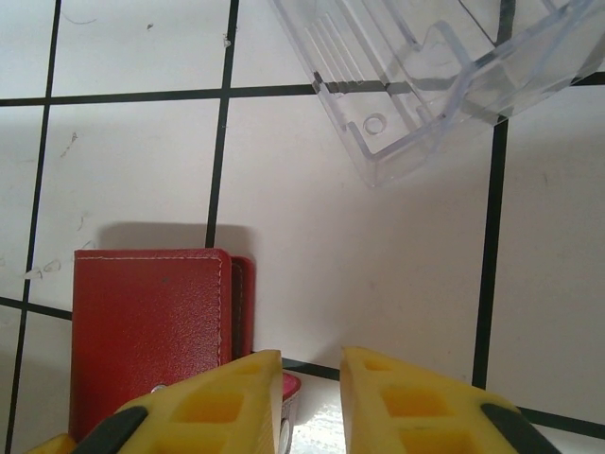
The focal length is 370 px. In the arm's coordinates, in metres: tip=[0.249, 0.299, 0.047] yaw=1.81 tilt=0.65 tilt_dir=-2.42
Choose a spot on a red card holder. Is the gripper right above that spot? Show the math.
Red card holder: pixel (163, 317)
Where the gripper would land: (345, 341)
Gap right in the image ≈ -0.061 m
Gap up in the image ≈ 0.010 m
Image right, in the arm's axes = (cos(yaw), sin(yaw)) = (cos(1.81), sin(1.81)) = (-0.237, 0.972)
Image up, in the arm's axes = (-sin(yaw), cos(yaw)) = (-0.972, -0.237)
Move = gap right * image right + gap up * image up = -0.061 * (-0.237, 0.972) + 0.010 * (-0.972, -0.237) = (0.005, -0.062) m
Goal = tip + move = (0.249, 0.299) + (0.005, -0.062) = (0.254, 0.237) m
Length of the move = sqrt(0.005^2 + (-0.062)^2) = 0.062 m
Lined up (within 0.02 m)? 0.062 >= 0.02, so no
